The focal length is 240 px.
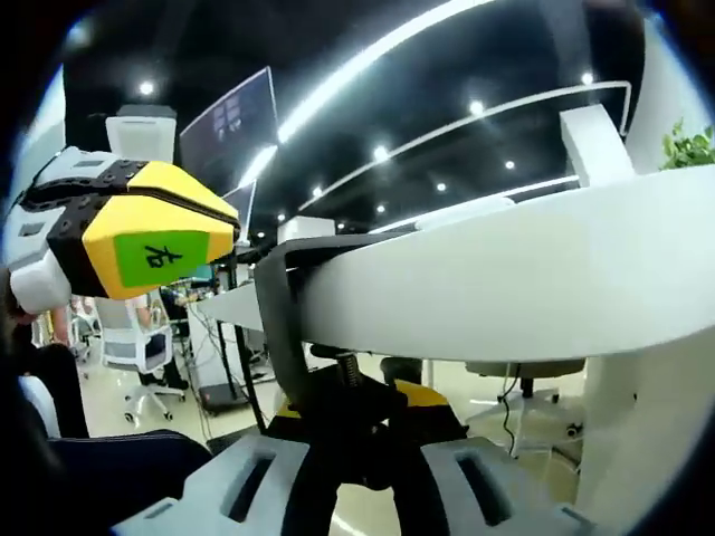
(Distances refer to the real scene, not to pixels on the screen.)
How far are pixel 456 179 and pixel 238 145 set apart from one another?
412.4 centimetres

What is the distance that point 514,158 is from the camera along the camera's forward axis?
3176 mm

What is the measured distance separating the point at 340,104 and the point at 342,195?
2.180 m

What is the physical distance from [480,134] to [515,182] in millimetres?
1654

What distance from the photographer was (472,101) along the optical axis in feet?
7.427

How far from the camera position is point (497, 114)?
7.752ft

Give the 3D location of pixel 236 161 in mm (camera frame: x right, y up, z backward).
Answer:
(-523, 426, -753)

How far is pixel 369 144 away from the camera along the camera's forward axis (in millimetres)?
3193

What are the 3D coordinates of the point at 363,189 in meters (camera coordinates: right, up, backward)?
(-0.095, 1.524, -4.315)

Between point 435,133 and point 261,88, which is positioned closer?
point 261,88

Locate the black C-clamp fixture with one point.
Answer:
[279, 324]

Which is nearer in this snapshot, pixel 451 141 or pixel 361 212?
pixel 451 141

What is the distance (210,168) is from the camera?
2.484 ft

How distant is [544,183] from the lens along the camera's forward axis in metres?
3.656

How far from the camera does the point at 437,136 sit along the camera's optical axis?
9.645ft

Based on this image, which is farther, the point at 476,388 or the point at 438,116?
the point at 438,116

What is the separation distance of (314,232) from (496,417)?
4.386 m

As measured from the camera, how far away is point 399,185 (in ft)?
13.909
